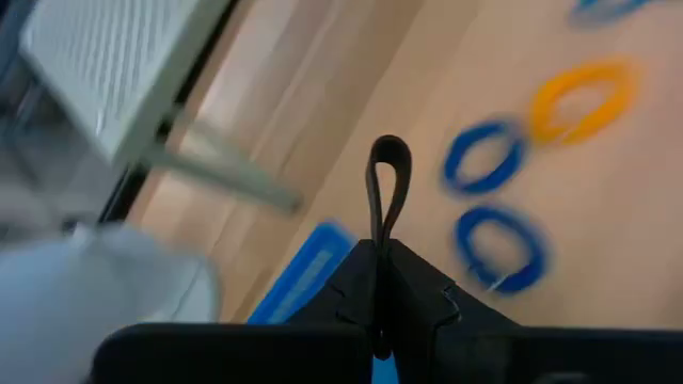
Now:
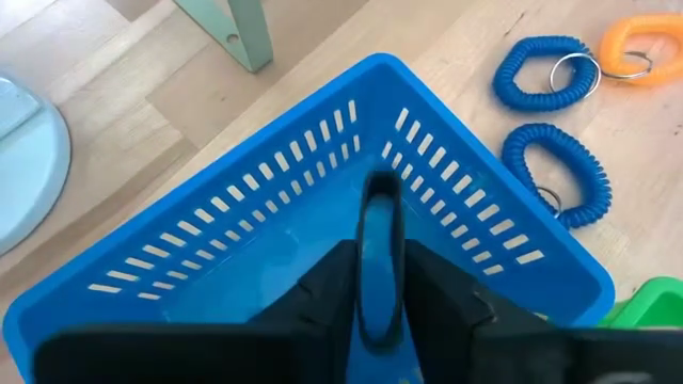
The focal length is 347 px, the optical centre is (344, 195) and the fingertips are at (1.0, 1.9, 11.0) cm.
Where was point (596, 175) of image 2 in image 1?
[534, 238]
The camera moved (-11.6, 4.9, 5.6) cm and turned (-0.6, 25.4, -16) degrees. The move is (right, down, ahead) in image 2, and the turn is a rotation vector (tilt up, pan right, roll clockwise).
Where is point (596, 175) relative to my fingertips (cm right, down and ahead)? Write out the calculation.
In image 1: (534, 238)
Lens distortion: small
Without the rotation = (534, 238) rotated by (0.6, -25.4, 16) degrees = (350, 254)
Parallax in x = 350 - 596 = -246 px
Pixels from centre = 350 - 344 = 6 px
Depth = (focal length · move right - pixels from centre · move ahead) / parallax = (347 · (-11.6) - 6 · 5.6) / (-246) = (-4025.2 - 33.6) / (-246) = -4058.8 / (-246) = 16.5 cm
Right of the camera = (x - centre x) · depth / focal length = (596 - 344) · 16.5 / 347 = 12.0 cm
Down from the camera = (y - centre y) · depth / focal length = (175 - 195) · 16.5 / 347 = -1.0 cm
From the fingertips = (right, down, depth) - fingertips = (12.0, -1.0, 16.5) - (1.0, 1.9, 11.0) = (11.0, -2.9, 5.5) cm
Between the fingers? no
